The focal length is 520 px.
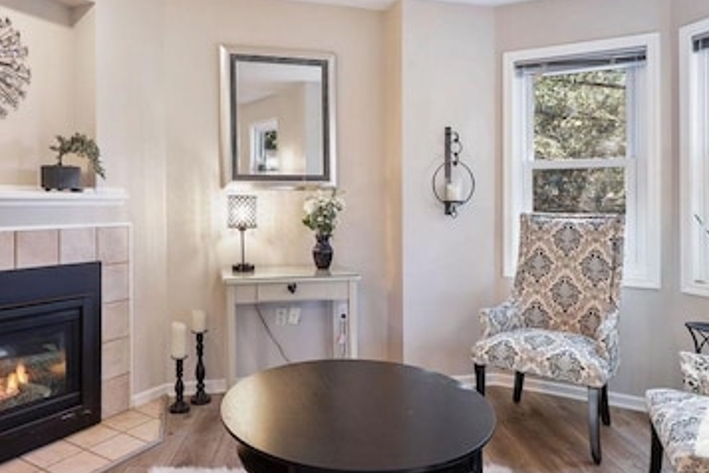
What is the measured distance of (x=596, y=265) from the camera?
9.95 feet

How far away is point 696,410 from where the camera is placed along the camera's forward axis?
2008mm

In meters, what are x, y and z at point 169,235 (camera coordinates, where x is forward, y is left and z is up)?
(3.12, 1.14, 0.02)

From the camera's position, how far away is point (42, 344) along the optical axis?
248 centimetres

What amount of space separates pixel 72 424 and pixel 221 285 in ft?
3.54

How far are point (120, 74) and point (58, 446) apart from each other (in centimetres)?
192

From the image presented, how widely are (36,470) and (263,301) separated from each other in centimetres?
132

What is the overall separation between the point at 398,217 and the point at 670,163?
1572mm

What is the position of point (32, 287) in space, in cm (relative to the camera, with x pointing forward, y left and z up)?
(238, 153, -23)

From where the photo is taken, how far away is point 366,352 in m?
3.54

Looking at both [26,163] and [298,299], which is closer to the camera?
[26,163]

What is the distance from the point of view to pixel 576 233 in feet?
10.2

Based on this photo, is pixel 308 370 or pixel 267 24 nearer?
pixel 308 370

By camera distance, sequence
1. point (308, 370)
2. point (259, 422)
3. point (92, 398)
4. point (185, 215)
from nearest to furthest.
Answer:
point (259, 422)
point (308, 370)
point (92, 398)
point (185, 215)

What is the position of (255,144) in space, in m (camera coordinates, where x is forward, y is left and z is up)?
(3.25, 0.65, 0.60)

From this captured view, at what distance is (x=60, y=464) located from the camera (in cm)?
233

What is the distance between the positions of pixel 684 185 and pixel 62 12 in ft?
11.5

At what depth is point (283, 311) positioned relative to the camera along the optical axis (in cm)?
337

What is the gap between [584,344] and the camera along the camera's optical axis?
277 centimetres

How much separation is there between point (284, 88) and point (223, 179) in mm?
712

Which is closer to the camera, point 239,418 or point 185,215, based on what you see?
point 239,418

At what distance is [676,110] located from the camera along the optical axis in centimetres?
303

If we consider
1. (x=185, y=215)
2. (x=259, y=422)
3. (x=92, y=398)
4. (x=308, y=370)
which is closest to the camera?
(x=259, y=422)
